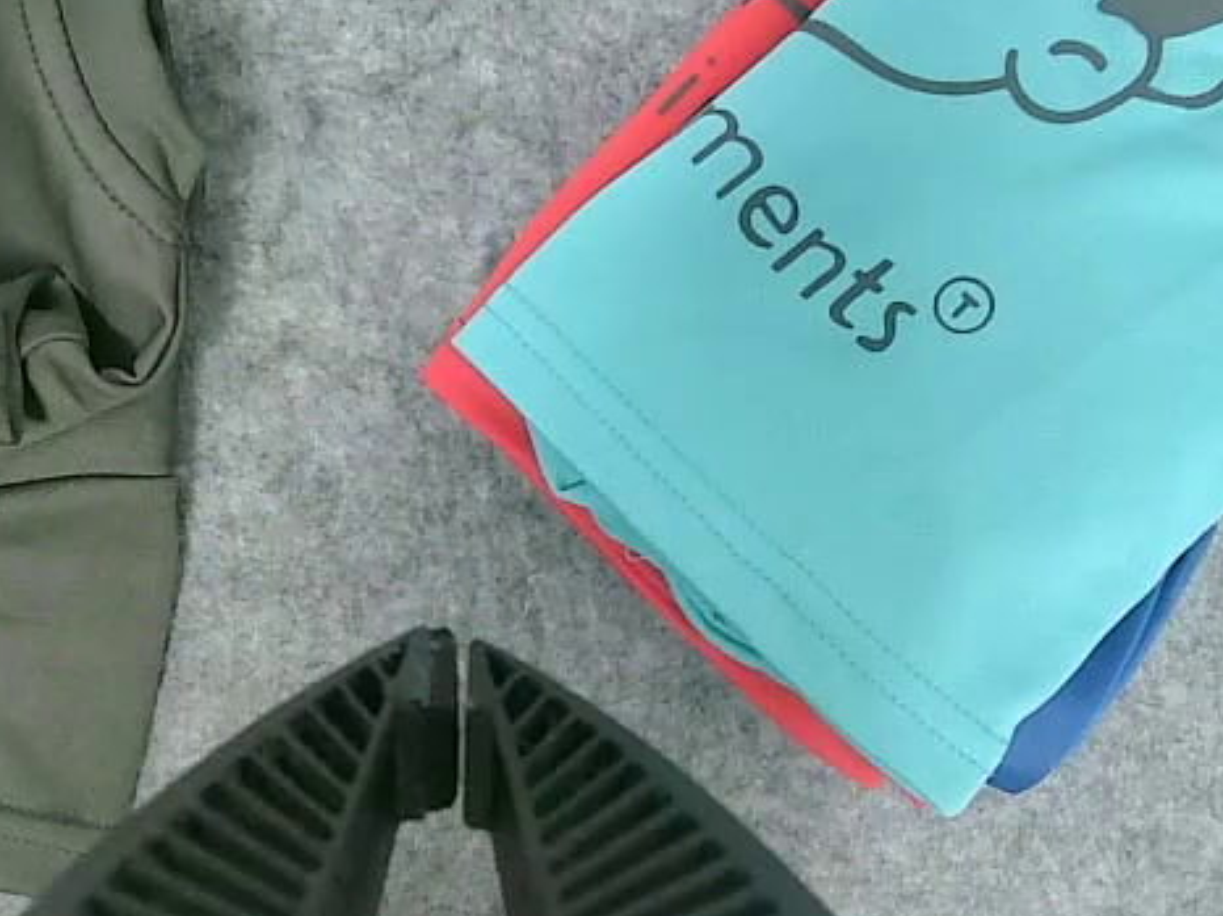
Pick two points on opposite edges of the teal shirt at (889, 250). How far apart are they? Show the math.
Physical size ~ 14.6 cm
Edges: (683, 65), (1210, 539)
Apparent size = sqrt((1210 - 683)**2 + (539 - 65)**2) = 709 px
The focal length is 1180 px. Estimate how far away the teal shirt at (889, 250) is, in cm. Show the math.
Distance = focal length * physical size / apparent size = 1180 * 14.6 / 709 = 24.3 cm
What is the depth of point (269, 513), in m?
0.28
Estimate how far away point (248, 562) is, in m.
0.28
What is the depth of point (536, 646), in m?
0.29
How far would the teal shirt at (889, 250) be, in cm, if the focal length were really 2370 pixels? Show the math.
Distance = focal length * physical size / apparent size = 2370 * 14.6 / 709 = 48.8 cm
